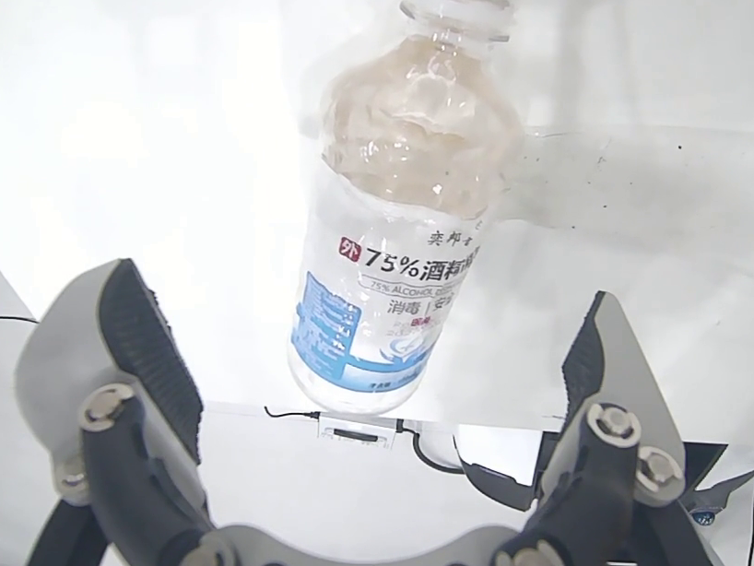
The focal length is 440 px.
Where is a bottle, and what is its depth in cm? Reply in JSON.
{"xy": [420, 140], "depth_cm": 12.6}
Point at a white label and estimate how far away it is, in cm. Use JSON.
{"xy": [383, 269], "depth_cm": 14.1}
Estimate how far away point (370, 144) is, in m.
0.128
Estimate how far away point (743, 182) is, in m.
0.168
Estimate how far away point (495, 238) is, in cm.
20.1
